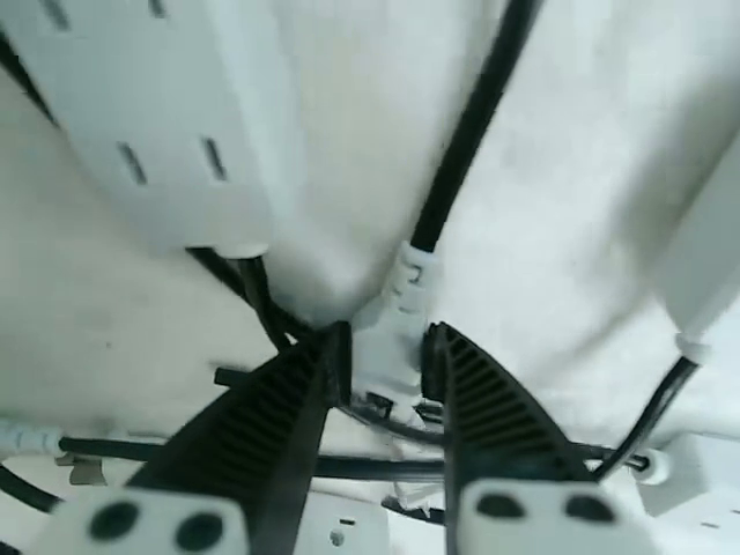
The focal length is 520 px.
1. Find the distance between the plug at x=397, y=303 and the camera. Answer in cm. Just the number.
11.1
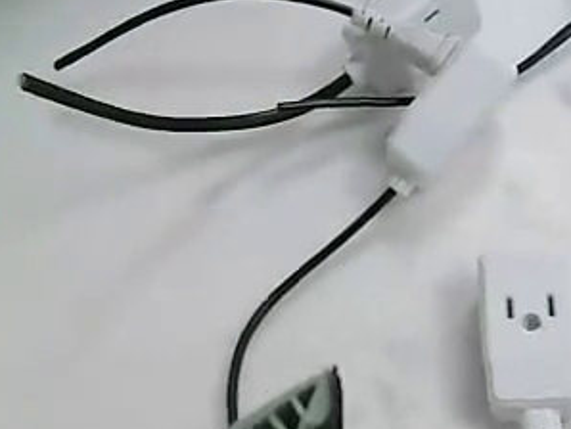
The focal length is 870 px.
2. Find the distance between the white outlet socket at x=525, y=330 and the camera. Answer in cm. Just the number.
23.2
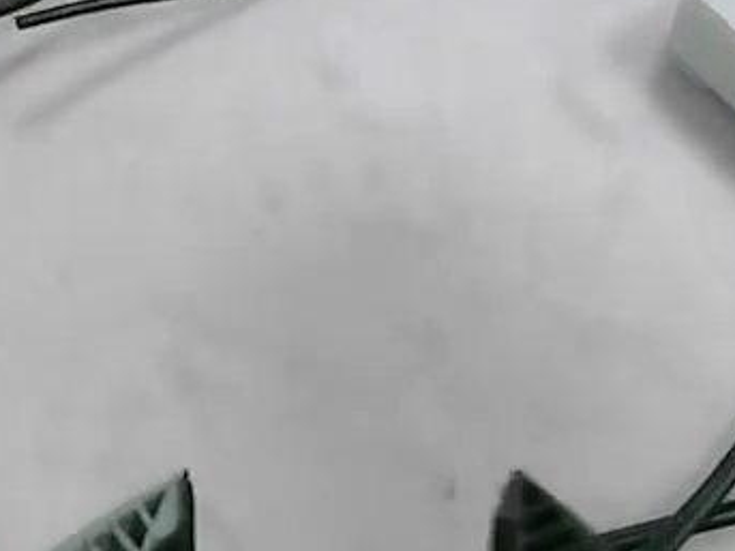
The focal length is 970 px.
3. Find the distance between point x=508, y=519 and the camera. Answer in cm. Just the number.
12.2
